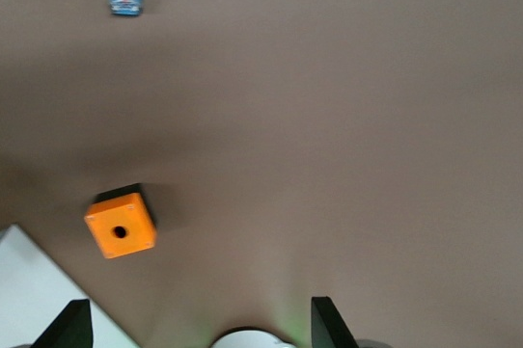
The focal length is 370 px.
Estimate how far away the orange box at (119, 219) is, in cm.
56.4
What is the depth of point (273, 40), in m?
0.492
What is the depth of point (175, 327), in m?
0.706
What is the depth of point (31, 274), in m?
0.557
